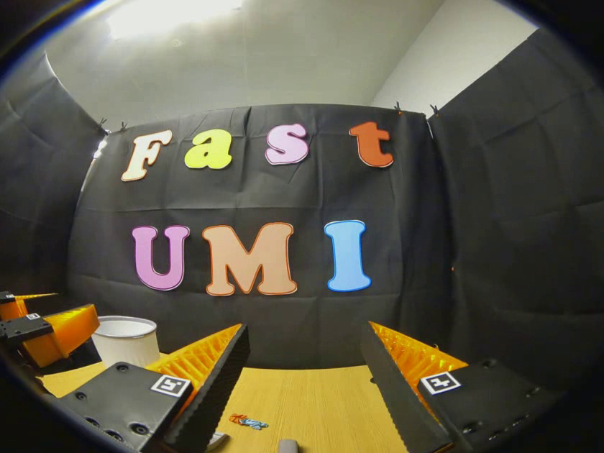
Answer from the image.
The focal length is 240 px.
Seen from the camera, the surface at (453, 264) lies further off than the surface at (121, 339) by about 54.4 centimeters.
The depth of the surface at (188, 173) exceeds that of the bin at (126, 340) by 60.5 centimeters.
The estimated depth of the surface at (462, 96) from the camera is 82.3 centimeters.
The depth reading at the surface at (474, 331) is 67.1 centimeters.
